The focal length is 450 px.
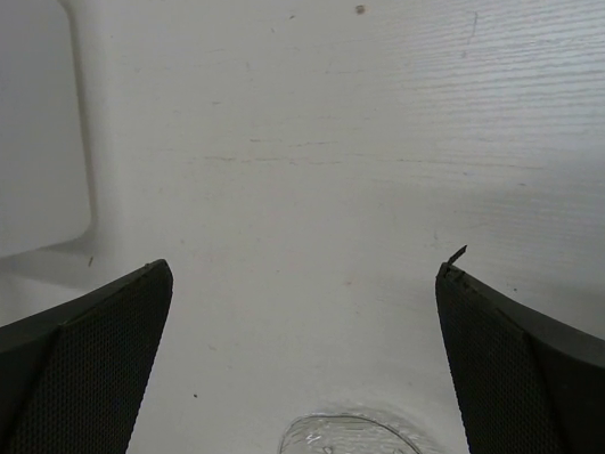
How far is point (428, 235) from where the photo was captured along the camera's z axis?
27.1cm

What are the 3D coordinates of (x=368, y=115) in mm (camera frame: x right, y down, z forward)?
(43, -72, 286)

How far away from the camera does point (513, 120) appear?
0.763ft

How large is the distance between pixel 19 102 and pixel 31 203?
0.318ft

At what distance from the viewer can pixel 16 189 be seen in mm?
432

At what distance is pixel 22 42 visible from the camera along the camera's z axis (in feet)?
1.405

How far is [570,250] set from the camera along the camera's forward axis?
22.4 centimetres

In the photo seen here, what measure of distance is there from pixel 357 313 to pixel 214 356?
16.9 centimetres

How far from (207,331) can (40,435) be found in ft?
1.123

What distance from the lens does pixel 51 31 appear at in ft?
1.492

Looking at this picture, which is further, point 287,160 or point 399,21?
point 287,160

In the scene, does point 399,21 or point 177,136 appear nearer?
point 399,21

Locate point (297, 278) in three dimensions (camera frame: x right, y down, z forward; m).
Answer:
(-0.003, 0.039, 0.341)

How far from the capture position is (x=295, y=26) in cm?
31.0

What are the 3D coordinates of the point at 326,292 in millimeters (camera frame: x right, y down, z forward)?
(18, 48, 327)

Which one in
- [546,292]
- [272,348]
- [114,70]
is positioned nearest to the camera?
[546,292]

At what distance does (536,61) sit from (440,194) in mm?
86

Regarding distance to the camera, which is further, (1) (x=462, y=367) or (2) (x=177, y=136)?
(2) (x=177, y=136)

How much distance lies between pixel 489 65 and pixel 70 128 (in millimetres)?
421

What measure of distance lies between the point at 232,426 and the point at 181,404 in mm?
75

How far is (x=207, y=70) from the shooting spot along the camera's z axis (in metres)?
0.369

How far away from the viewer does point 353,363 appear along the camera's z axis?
12.60 inches

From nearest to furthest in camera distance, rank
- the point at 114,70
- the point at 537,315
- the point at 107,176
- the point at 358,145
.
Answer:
1. the point at 537,315
2. the point at 358,145
3. the point at 114,70
4. the point at 107,176
